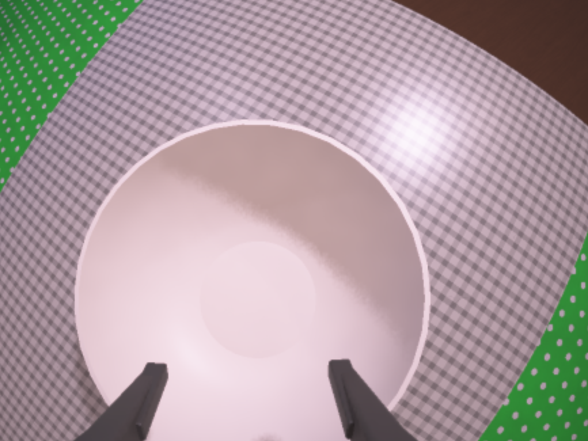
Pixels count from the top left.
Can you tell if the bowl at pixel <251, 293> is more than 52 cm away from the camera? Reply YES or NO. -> NO
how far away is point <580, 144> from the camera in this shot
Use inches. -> about 10 in
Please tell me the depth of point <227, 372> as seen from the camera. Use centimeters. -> about 24 cm
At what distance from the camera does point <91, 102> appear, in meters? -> about 0.30 m
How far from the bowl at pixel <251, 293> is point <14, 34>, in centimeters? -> about 41 cm
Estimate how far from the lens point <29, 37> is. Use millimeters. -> about 327 mm
